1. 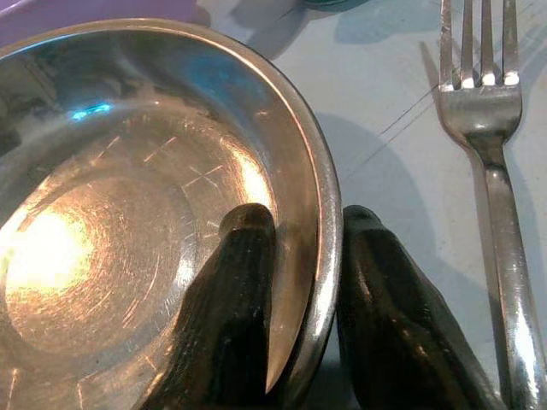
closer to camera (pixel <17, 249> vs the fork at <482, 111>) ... The fork at <482, 111>
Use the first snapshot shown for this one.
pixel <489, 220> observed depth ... 10 centimetres
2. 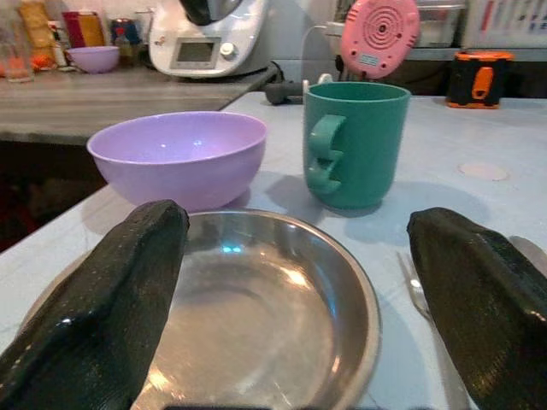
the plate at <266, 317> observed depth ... 19 centimetres
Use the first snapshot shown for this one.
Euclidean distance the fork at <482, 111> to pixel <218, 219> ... 9 centimetres
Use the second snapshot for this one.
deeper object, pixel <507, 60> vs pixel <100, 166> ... Pixel <507, 60>
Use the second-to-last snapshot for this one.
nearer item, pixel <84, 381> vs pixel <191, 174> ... Pixel <84, 381>
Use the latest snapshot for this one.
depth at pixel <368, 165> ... 26 centimetres
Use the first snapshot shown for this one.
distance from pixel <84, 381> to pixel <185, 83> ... 10 centimetres
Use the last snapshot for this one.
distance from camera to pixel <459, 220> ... 8 centimetres
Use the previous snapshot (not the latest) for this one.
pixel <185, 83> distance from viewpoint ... 13 centimetres
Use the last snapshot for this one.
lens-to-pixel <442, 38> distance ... 65 centimetres
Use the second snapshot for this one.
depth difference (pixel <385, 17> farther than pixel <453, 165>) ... 23 centimetres
